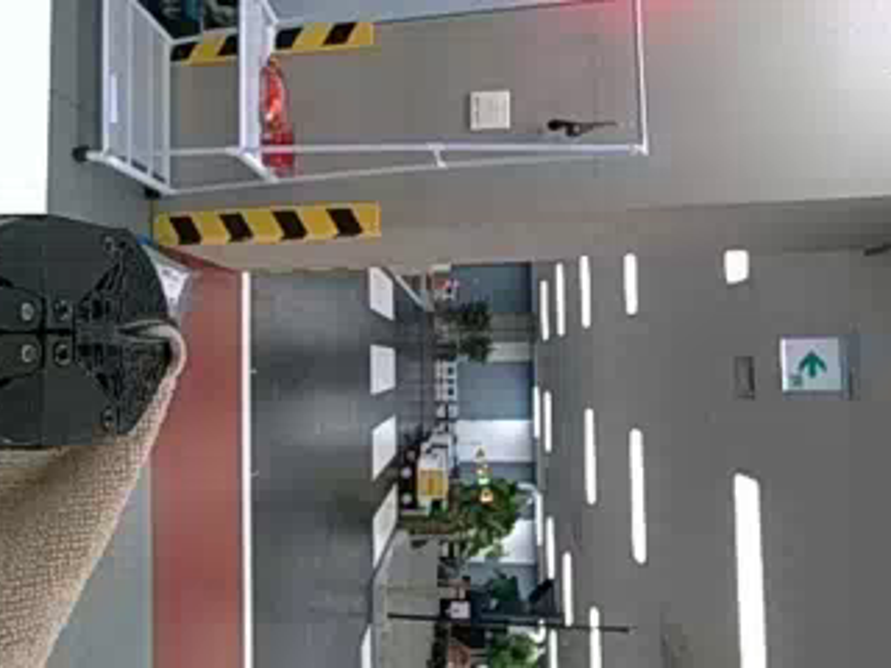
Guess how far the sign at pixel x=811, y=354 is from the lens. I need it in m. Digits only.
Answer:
2.54
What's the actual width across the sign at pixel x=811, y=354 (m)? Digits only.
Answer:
0.24
